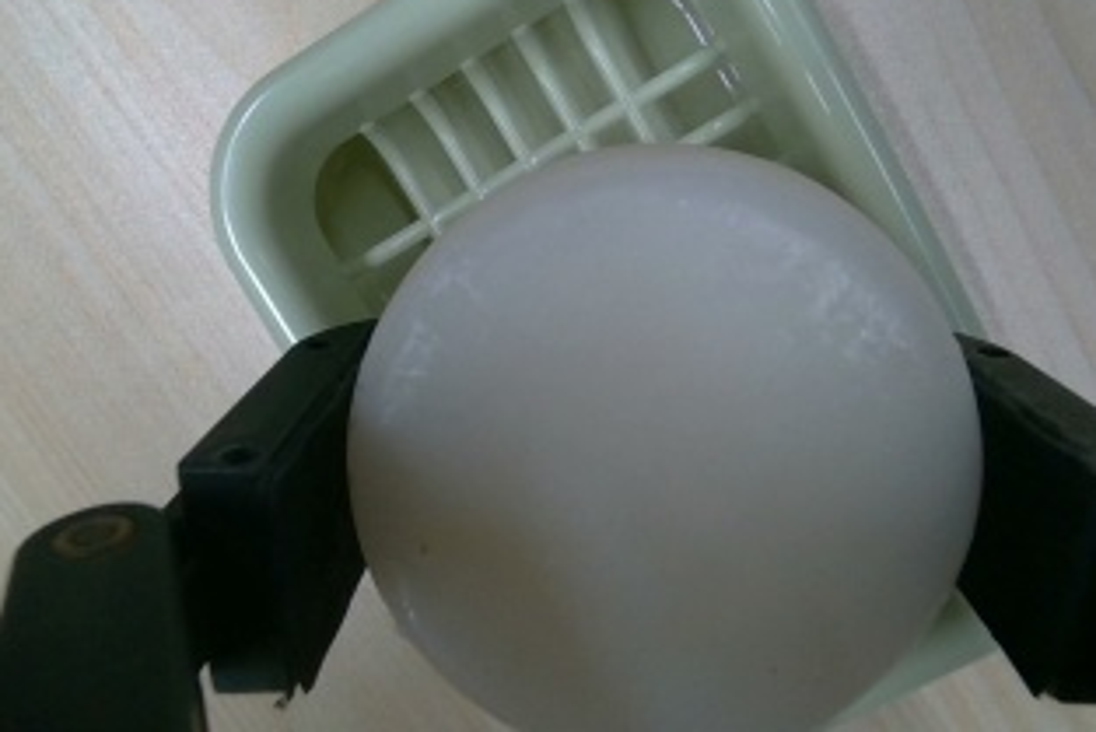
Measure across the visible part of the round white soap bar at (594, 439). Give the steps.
Real size ≈ 6.4 cm
Edge pixels: (351, 439), (978, 439)
Size in the image = 978 - 351 = 627 px
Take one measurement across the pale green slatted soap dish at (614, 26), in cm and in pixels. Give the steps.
Real size ≈ 8.2 cm
Edge pixels: (230, 123), (868, 110)
Size in the image = sqrt((868 - 230)^2 + (123 - 110)^2) = 638 px
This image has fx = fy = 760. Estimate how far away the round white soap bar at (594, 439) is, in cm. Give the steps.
Depth = focal length * real size / size in the image = 760 * 6.4 / 627 = 7.8 cm
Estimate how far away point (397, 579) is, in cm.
8.0
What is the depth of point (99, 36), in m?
0.131
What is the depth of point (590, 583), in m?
0.075
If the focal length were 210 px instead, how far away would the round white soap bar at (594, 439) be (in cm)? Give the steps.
Depth = focal length * real size / size in the image = 210 * 6.4 / 627 = 2.1 cm
